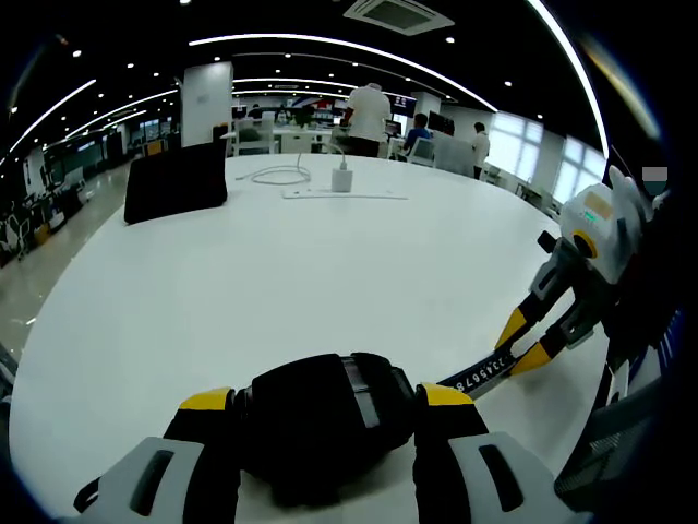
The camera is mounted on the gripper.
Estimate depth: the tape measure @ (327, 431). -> Depth: 0.066 metres.
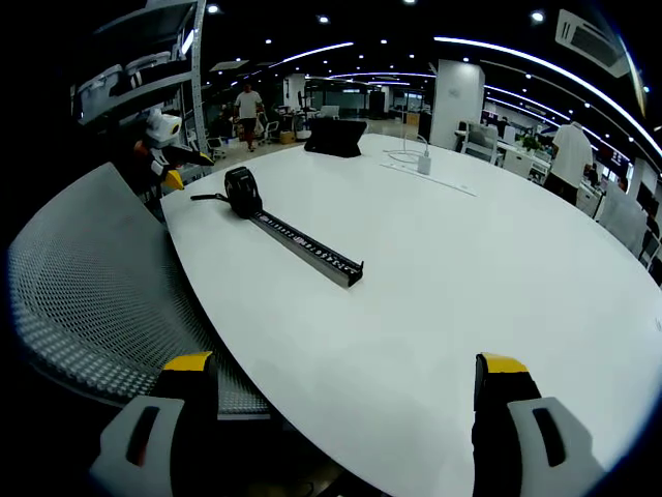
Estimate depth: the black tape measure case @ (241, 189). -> Depth: 0.342 metres.
